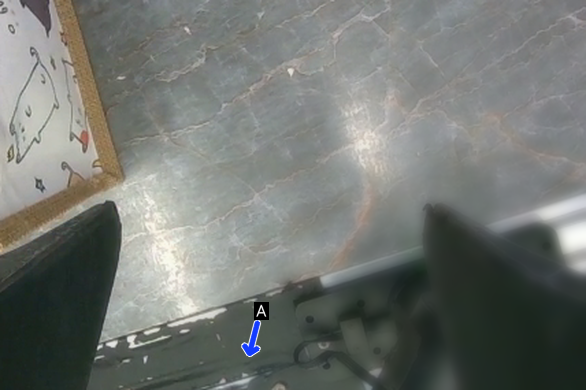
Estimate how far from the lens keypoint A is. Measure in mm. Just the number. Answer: 416
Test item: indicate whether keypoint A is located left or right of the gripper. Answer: left
